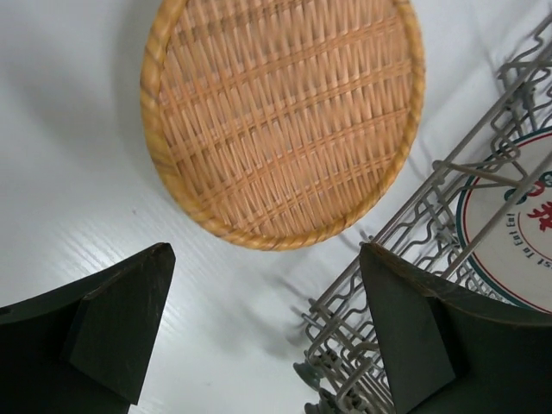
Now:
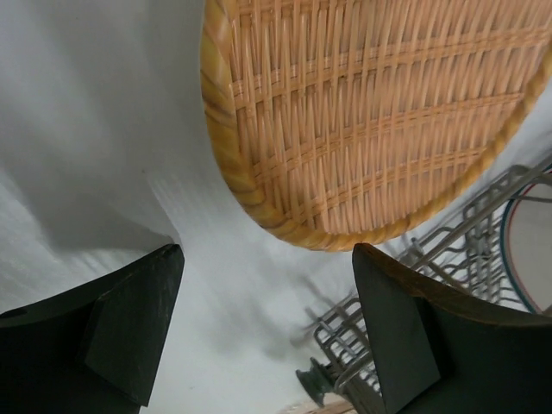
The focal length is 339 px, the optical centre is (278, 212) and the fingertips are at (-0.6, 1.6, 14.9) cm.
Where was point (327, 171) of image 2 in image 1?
[261, 191]
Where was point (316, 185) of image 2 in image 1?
[254, 202]
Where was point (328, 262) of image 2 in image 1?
[298, 264]
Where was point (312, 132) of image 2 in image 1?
[240, 167]
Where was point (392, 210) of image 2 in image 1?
[328, 212]
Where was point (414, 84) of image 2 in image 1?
[313, 120]
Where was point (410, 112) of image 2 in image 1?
[318, 139]
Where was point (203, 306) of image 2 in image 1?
[201, 311]
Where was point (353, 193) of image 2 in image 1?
[289, 205]
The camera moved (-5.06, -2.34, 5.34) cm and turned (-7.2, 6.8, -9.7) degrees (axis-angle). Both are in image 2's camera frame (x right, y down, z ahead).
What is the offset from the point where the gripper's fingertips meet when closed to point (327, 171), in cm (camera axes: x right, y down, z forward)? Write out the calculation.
Same point in image 1: (261, 191)
Lens distortion: small
Without the rotation = (261, 191) rotated by (7.2, -6.8, 9.7) degrees = (227, 141)
Disparity in x = 227 - 327 = -100 px
Pixels from centre = 227 - 278 = -51 px
Depth = (focal length * move right - pixels from centre * move ahead) / disparity = (339 * (-5.06) - (-51) * 5.34) / (-100) = (-1715.34 - (-272.34)) / (-100) = -1443 / (-100) = 14.4 cm
Right of the camera = (x - centre x) * depth / focal length = (327 - 278) * 14.4 / 339 = 2.1 cm
Down from the camera = (y - centre y) * depth / focal length = (171 - 212) * 14.4 / 339 = -1.7 cm
Offset = (right, down, depth) - fingertips = (2.1, -1.7, 14.4) - (-0.6, 1.6, 14.9) = (2.7, -3.3, -0.5) cm
Would the fingertips close on that exact spot? no
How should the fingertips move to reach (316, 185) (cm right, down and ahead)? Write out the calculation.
Same point in image 1: (254, 202)
Lens distortion: small
Without the rotation = (254, 202) rotated by (7.2, -6.8, 9.7) degrees = (218, 151)
Disparity in x = 218 - 316 = -98 px
Pixels from centre = 218 - 278 = -60 px
Depth = (focal length * move right - pixels from centre * move ahead) / disparity = (339 * (-5.06) - (-60) * 5.34) / (-98) = (-1715.34 - (-320.4)) / (-98) = -1394.94 / (-98) = 14.2 cm
Right of the camera = (x - centre x) * depth / focal length = (316 - 278) * 14.2 / 339 = 1.6 cm
Down from the camera = (y - centre y) * depth / focal length = (185 - 212) * 14.2 / 339 = -1.1 cm
Offset = (right, down, depth) - fingertips = (1.6, -1.1, 14.2) - (-0.6, 1.6, 14.9) = (2.2, -2.7, -0.7) cm
Would the fingertips close on that exact spot? no
